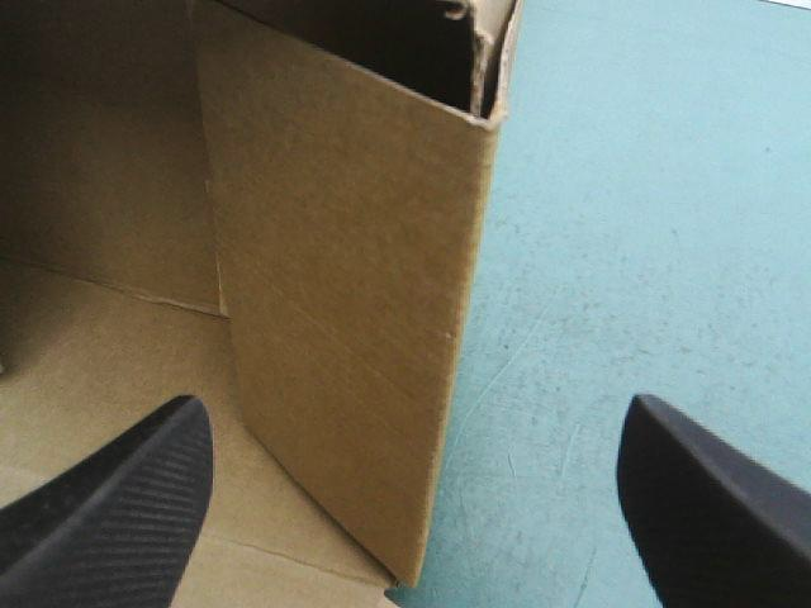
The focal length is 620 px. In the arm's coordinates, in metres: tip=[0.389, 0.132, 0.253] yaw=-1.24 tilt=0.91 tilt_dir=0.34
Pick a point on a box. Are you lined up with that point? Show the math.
Box: at (243, 209)
Going straight down, the gripper lands at: (408, 528)
Gap right in the image ≈ -0.051 m
Gap up in the image ≈ 0.078 m
Image right, in the arm's axes = (cos(yaw), sin(yaw)) = (cos(-1.24), sin(-1.24)) = (0.325, -0.946)
Image up, in the arm's axes = (-sin(yaw), cos(yaw)) = (0.946, 0.325)
Move = gap right × image right + gap up × image up = -0.051 × (0.325, -0.946) + 0.078 × (0.946, 0.325) = (0.057, 0.074) m
New position = tip + move = (0.389, 0.132) + (0.057, 0.074) = (0.446, 0.206) m
Length of the move = √(0.057² + 0.074²) = 0.093 m
Lined up (within 0.02 m)? 0.093 ≥ 0.02, so no
